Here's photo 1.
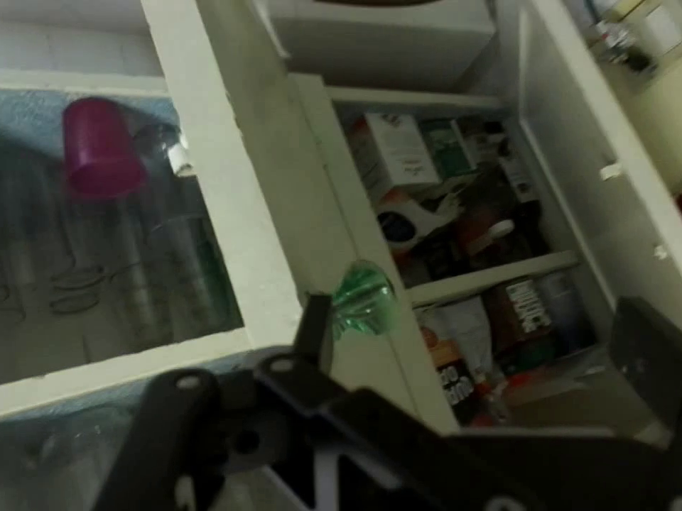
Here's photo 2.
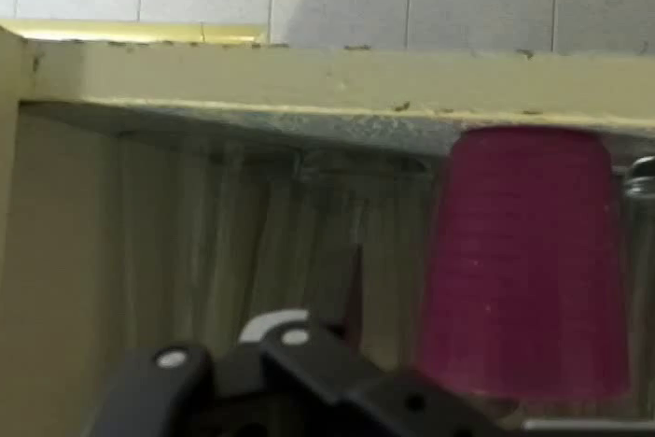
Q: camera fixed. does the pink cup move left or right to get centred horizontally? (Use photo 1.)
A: right
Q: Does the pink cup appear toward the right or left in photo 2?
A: right
